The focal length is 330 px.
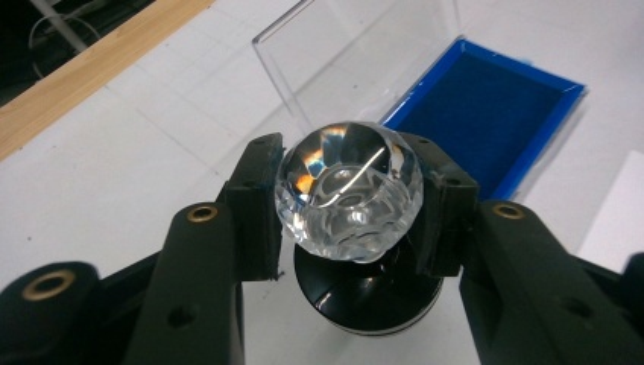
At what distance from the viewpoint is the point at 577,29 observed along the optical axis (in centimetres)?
23.8

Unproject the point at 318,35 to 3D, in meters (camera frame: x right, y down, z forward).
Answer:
(-0.004, -0.121, 0.271)

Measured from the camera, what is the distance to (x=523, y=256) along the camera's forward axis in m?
0.064

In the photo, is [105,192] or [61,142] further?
[61,142]

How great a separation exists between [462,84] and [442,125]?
36 millimetres

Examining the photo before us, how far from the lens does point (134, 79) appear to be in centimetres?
27.8

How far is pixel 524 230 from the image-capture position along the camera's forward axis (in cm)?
7.1

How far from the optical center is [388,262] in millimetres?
98

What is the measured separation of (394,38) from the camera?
25.9cm

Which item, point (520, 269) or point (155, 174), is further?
point (155, 174)

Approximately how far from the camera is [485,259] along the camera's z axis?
0.073m

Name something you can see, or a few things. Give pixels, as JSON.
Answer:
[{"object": "stamp", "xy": [348, 190]}]

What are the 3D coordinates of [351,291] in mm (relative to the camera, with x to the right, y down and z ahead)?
(9, 32, 97)

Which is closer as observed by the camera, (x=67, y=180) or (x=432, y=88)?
(x=432, y=88)

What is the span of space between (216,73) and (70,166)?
128 mm

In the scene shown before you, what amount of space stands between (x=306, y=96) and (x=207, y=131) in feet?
0.250

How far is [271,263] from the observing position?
0.088m
